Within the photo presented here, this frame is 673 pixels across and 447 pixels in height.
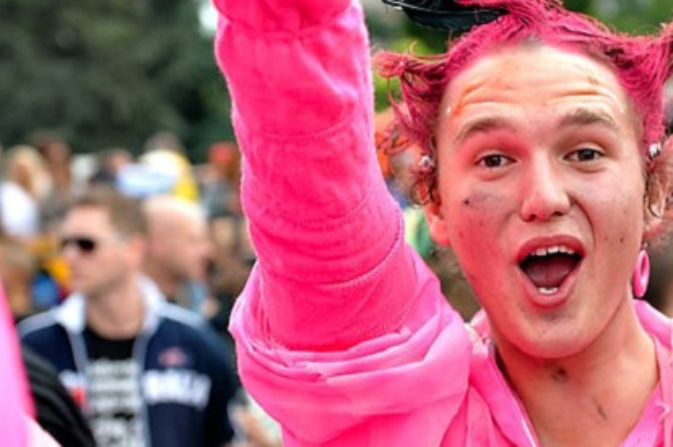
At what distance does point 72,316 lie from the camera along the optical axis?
4.95 meters

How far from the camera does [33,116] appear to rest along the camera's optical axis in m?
32.6

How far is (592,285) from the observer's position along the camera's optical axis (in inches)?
84.1

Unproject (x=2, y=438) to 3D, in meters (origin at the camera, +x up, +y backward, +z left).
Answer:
(-0.16, -1.01, 0.25)

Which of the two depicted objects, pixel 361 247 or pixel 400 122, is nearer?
pixel 361 247

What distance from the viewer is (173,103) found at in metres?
32.7

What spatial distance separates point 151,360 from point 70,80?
28.4 m

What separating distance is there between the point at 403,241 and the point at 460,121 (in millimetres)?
283

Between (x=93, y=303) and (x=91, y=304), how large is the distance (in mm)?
13

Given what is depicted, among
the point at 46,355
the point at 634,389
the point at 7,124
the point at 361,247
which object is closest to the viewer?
the point at 361,247

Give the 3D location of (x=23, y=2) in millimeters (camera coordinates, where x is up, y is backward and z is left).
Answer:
(5449, -32464, 7711)

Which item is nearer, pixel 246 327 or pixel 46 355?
pixel 246 327

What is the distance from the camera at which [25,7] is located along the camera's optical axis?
32.7m

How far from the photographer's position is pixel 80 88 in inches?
1270

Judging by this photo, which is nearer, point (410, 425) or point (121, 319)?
point (410, 425)

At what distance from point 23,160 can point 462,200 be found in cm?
950

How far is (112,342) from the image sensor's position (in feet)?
16.2

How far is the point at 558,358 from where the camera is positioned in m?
2.22

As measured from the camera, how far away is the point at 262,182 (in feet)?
6.05

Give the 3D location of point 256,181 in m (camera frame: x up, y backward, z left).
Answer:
(0.06, -1.86, 0.11)

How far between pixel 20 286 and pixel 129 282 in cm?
140

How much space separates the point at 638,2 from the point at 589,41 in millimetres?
43320

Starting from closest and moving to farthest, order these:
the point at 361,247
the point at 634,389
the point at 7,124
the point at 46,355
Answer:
the point at 361,247 → the point at 634,389 → the point at 46,355 → the point at 7,124
